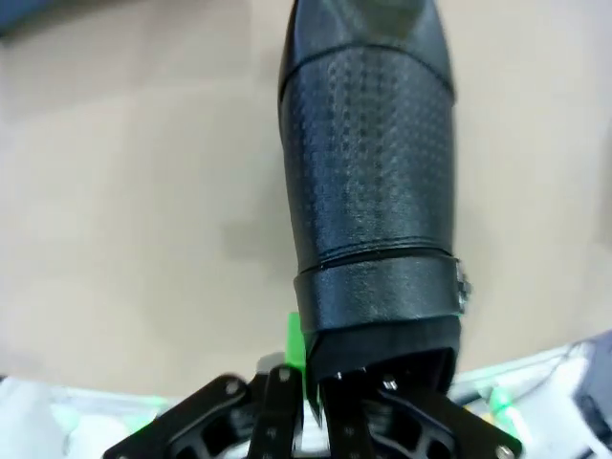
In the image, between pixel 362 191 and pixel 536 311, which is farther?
pixel 536 311

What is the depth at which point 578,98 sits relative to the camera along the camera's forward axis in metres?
0.214

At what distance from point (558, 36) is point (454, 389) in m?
0.527

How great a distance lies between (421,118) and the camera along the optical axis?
0.123m

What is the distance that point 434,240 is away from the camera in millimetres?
120

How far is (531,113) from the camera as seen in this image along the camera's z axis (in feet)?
0.721

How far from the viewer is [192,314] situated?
0.872ft

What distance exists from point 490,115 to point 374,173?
166mm

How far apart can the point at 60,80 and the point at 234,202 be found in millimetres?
167

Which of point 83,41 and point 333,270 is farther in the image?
point 83,41

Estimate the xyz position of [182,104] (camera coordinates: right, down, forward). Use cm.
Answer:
(-8.2, -8.7, 20.9)

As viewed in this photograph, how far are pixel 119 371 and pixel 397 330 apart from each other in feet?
0.967

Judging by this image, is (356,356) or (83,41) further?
(83,41)

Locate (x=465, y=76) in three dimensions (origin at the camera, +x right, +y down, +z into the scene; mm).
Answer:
(112, -112, 210)

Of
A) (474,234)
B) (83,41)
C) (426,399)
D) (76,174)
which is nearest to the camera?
(426,399)

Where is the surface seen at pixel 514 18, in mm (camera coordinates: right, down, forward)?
(158, -165, 192)

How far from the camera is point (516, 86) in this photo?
212mm

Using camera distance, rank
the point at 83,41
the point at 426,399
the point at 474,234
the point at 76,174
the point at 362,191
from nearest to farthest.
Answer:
the point at 426,399 < the point at 362,191 < the point at 83,41 < the point at 76,174 < the point at 474,234

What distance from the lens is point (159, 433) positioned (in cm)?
8.6

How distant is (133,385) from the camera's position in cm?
29.4

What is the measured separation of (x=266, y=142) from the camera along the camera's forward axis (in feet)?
0.727

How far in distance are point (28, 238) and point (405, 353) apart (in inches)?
12.01

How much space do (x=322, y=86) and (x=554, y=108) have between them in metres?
0.223
